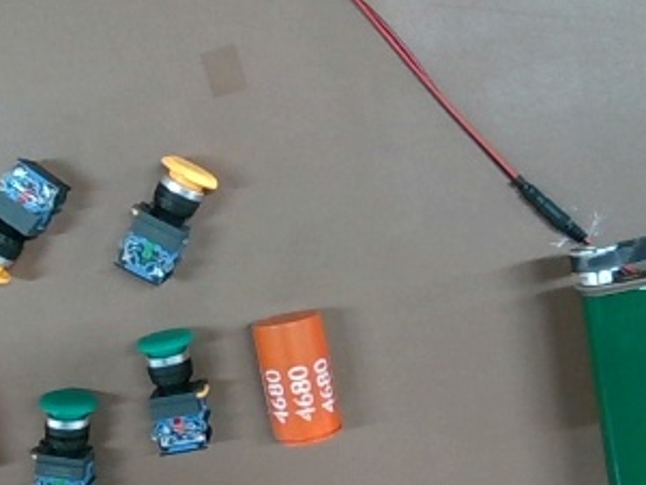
Prompt: If I'm looking through this camera, how far away is the spot at pixel 400,185?
Response: 550 millimeters

Prompt: If I'm looking through this camera, how far away is the spot at pixel 179,125?
Response: 548 millimeters

Prompt: If I'm looking through this camera, how far away is the spot at pixel 224,357?
Response: 561 millimeters

Prompt: If I'm looking through this camera, how far away is the spot at pixel 518,350?
Response: 558 millimeters

Prompt: If I'm looking through this camera, how far away is the spot at pixel 438,447?
Response: 564 millimeters

